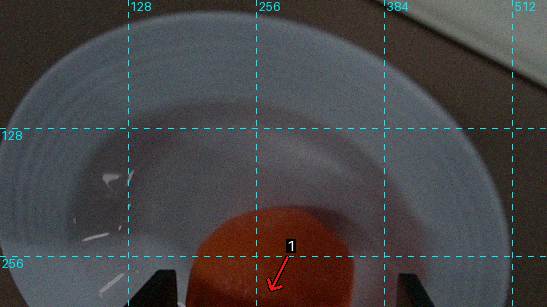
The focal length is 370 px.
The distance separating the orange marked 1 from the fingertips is 4 cm.
